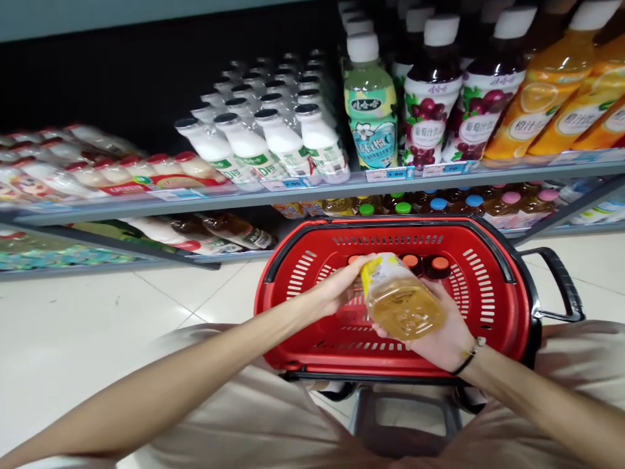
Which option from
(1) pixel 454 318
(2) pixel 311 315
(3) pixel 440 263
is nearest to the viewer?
(1) pixel 454 318

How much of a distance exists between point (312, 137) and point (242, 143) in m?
0.09

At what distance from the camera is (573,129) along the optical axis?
0.603ft

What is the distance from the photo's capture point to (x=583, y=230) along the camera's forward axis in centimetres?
42.5

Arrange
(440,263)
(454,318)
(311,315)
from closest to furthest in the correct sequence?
(454,318) < (311,315) < (440,263)

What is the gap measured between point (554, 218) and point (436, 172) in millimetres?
496

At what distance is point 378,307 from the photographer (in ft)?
0.70

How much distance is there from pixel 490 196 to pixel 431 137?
1.270 feet

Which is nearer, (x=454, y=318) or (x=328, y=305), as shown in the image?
(x=454, y=318)

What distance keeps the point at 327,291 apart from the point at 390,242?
0.967 ft

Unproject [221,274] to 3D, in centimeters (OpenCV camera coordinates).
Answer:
(-33.9, 21.0, 99.1)

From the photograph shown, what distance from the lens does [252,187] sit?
40.8cm

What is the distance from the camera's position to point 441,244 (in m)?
0.47

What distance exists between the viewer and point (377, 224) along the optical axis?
45.5 cm

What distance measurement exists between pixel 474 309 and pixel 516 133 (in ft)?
1.55

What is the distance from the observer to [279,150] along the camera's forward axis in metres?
0.32

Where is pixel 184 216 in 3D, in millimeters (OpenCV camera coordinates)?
(-308, -63, 664)

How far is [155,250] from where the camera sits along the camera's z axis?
879 mm

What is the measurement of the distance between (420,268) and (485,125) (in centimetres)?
44.2

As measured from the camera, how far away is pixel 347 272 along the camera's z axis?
308 mm

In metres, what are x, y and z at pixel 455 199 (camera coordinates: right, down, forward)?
(0.390, -0.131, 0.489)

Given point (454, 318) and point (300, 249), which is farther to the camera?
point (300, 249)
